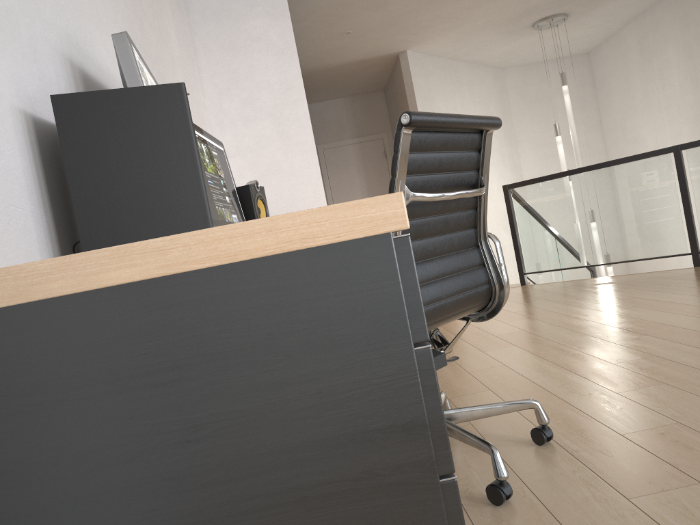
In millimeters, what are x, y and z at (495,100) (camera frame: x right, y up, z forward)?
(1930, 2148, 8053)

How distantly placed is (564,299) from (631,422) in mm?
2788

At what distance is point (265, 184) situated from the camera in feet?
12.0

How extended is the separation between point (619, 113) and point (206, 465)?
840 centimetres

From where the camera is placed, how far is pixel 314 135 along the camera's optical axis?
821 cm

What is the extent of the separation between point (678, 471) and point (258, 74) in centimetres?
302

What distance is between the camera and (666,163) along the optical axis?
4979mm

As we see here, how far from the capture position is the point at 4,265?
3.15 feet

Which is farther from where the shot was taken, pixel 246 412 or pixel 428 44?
pixel 428 44

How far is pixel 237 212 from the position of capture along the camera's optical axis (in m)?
2.66

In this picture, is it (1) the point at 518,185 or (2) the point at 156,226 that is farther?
(1) the point at 518,185

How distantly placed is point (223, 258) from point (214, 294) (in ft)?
0.13

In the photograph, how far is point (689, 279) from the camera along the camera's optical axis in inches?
172

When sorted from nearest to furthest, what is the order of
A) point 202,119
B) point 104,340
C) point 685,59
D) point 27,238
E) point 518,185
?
point 104,340 → point 27,238 → point 202,119 → point 518,185 → point 685,59

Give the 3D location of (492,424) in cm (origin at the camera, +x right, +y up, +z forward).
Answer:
(49, -56, 210)

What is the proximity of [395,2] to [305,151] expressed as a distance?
234 centimetres

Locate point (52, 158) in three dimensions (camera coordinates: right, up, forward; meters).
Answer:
(-0.60, 0.21, 1.23)

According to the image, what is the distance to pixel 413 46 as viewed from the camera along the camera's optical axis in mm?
6588

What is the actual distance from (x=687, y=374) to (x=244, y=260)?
2120 mm

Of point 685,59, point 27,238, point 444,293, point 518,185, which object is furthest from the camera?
point 685,59

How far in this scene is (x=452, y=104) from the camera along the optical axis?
7241 mm

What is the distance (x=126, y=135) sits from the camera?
3.75 ft

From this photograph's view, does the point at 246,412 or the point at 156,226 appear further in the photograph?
the point at 156,226
